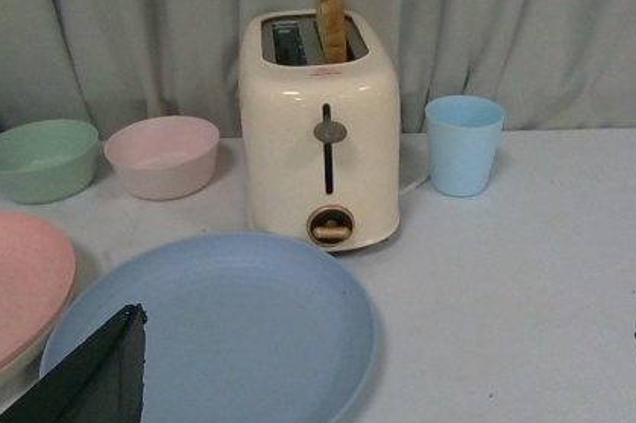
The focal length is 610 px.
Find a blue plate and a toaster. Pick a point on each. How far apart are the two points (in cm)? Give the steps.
Blue plate: pixel (261, 331), depth ~ 44.8 cm
Toaster: pixel (322, 123), depth ~ 44.9 cm
Gap across the image ~ 16.1 cm
Depth gap = 44.9 - 44.8 = 0.1 cm
Total distance = sqrt(gap across the image**2 + depth gap**2) = sqrt(16.1**2 + 0.1**2) = 16.1 cm
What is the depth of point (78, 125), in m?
0.666
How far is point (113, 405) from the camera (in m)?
0.086
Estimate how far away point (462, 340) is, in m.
0.441
